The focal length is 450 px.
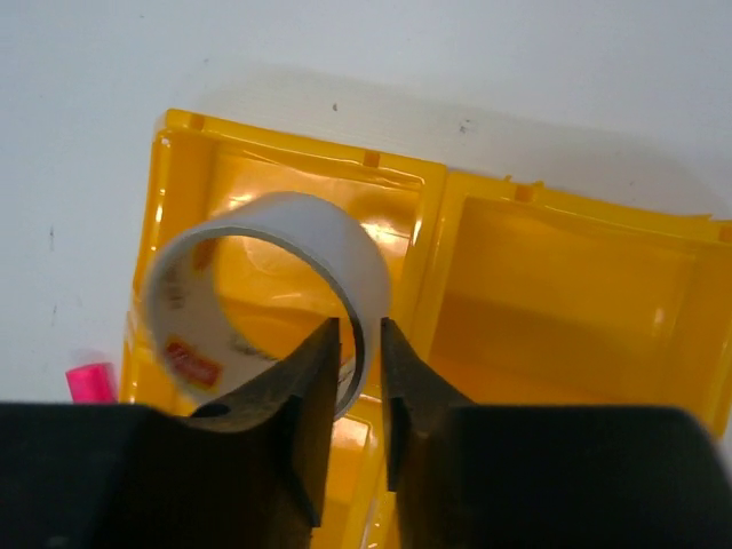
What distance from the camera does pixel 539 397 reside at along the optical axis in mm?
286

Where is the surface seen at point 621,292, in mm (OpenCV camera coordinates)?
(150, 13, 273)

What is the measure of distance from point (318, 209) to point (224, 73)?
186 mm

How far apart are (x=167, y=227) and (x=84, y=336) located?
130mm

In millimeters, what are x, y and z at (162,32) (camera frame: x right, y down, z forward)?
(-142, -159, 296)

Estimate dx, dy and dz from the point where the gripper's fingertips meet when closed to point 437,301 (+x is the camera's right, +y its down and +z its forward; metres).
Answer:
(0.035, -0.005, 0.063)

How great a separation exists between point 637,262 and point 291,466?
264mm

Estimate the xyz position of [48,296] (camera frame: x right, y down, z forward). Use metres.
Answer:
(-0.242, 0.019, 0.328)

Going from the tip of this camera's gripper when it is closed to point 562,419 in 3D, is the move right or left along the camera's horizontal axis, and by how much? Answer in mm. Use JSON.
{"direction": "right", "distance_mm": 20}

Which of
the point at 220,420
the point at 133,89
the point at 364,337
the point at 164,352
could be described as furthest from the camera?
the point at 133,89

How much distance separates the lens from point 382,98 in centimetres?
28.1

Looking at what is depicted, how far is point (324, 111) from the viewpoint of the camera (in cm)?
28.7

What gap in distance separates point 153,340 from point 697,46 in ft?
1.053

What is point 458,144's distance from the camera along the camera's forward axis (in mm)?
278

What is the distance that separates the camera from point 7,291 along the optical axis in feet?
1.090

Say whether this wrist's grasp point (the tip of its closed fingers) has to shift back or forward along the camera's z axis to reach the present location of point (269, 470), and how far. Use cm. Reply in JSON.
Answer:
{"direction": "back", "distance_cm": 9.0}

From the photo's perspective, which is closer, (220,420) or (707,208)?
(220,420)

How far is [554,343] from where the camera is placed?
0.282m

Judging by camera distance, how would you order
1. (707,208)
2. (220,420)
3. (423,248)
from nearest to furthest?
(220,420), (423,248), (707,208)

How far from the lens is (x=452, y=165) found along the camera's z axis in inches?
11.00

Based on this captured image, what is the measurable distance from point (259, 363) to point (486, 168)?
17.7 cm

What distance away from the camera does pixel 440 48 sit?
27.4 cm

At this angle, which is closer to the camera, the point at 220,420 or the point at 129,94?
the point at 220,420

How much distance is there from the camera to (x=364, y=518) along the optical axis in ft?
0.748

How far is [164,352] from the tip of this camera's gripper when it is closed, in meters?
0.077

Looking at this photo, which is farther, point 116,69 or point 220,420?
point 116,69

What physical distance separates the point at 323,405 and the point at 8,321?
0.348m
